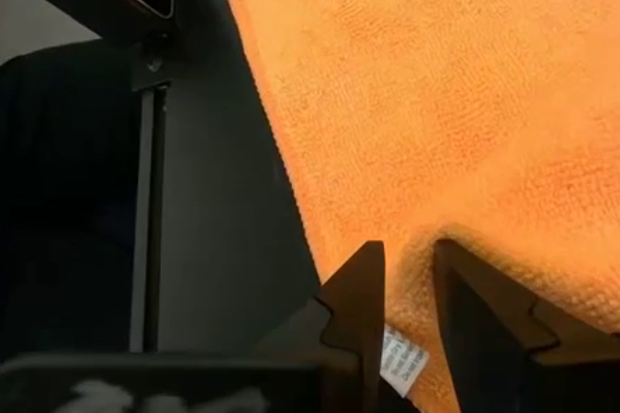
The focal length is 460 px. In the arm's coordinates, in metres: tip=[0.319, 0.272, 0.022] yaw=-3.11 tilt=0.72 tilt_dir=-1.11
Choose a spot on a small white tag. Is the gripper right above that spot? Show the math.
Small white tag: at (398, 360)
Spot straight below the gripper: (411, 259)
Offset right in the image ~ -0.004 m
Offset up in the image ~ -0.024 m
Image right, in the arm's axes = (cos(yaw), sin(yaw)) = (cos(-3.11), sin(-3.11)) = (-1.000, -0.032)
Image up, in the arm's axes = (-sin(yaw), cos(yaw)) = (0.032, -1.000)
Move = offset right * image right + offset up * image up = -0.004 * (-1.000, -0.032) + (-0.024) * (0.032, -1.000) = (0.003, 0.024) m
Target = tip + move = (0.319, 0.272) + (0.003, 0.024) = (0.322, 0.296) m
Distance to move = sqrt(0.003**2 + 0.024**2) = 0.024 m
Lined up (within 0.02 m)? 0.024 >= 0.02, so no
